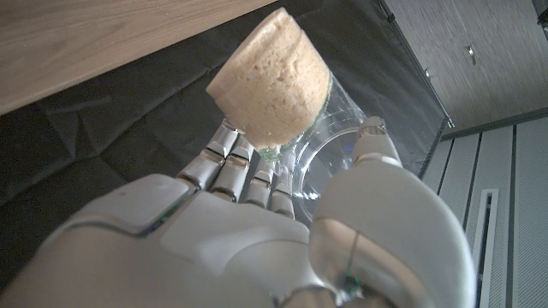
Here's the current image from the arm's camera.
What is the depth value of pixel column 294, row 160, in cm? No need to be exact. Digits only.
11
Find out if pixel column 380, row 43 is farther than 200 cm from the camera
no
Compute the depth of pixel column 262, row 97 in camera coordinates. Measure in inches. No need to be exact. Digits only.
4
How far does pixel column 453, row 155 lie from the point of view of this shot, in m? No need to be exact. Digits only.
1.80
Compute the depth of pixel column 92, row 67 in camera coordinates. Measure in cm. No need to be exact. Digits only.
33
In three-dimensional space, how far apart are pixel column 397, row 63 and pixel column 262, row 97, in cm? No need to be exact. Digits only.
105
